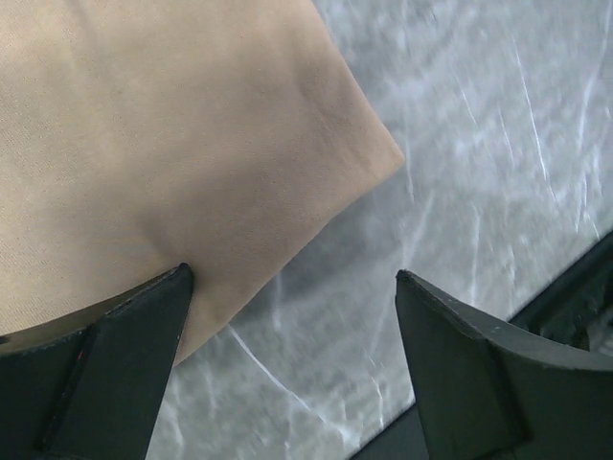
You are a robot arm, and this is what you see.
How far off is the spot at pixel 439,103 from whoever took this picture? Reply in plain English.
Maybe 0.188 m.
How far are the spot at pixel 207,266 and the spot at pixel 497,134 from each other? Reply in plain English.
Roughly 0.173 m in a straight line.
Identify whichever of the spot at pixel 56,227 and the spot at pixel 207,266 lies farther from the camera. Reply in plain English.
The spot at pixel 207,266 lies farther out.
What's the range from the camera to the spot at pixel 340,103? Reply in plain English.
I'd say 0.164 m.
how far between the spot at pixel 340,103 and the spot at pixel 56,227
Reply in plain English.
0.121 m or so.
